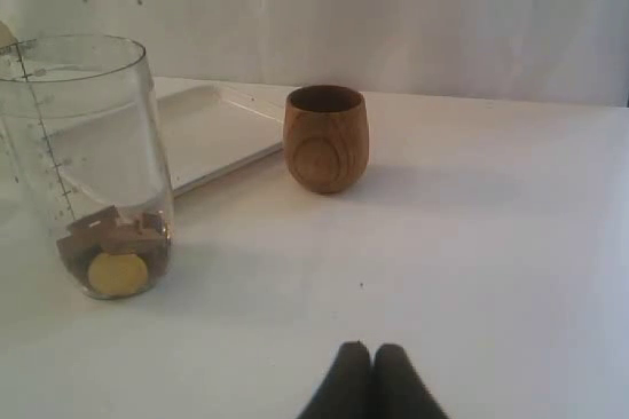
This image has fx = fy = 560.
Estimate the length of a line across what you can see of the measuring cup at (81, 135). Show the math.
Real size ≈ 16.3 cm
Endpoints: (64, 36), (110, 298)
Apparent size = √((110 - 64)² + (298 - 36)²) = 266 px
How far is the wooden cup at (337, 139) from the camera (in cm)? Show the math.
Real size ≈ 7.3 cm
Endpoints: (283, 139), (368, 139)
Apparent size = 368 - 283 = 85 px
Distance = focal length × real size / apparent size = 560 × 7.3 / 85 = 48.1 cm
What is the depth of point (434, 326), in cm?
36.2
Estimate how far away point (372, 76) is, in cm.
70.3
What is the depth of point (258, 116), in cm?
63.7
